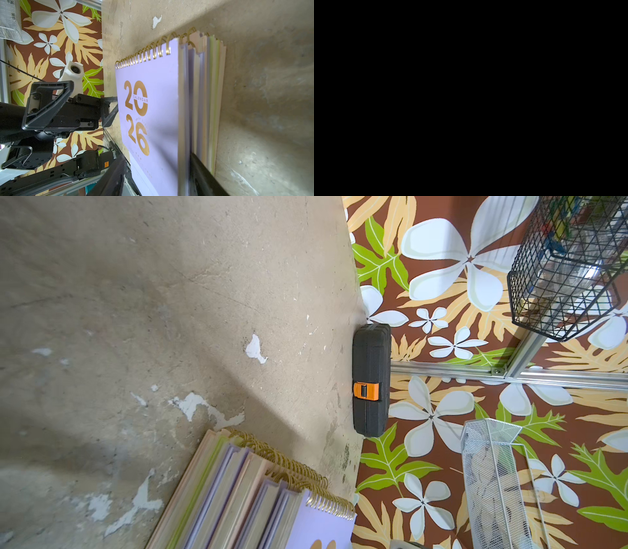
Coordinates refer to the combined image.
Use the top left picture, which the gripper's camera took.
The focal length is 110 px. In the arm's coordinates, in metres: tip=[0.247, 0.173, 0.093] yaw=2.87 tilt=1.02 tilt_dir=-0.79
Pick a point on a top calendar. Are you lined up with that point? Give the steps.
Top calendar: pixel (153, 110)
Going straight down, the gripper lands at: (161, 158)
Offset right in the image ≈ -0.007 m
Offset up in the image ≈ 0.040 m
Image right, in the arm's axes = (cos(yaw), sin(yaw)) = (cos(2.87), sin(2.87)) = (-0.963, 0.268)
Image up, in the arm's axes = (-sin(yaw), cos(yaw)) = (-0.268, -0.963)
Move = offset right · image right + offset up · image up = -0.007 · (-0.963, 0.268) + 0.040 · (-0.268, -0.963) = (-0.004, -0.040) m
Goal = tip + move = (0.247, 0.173) + (-0.004, -0.040) = (0.243, 0.133) m
Length of the move = √((-0.004)² + (-0.040)²) = 0.040 m
Lined up (within 0.02 m)? 0.040 ≥ 0.02, so no
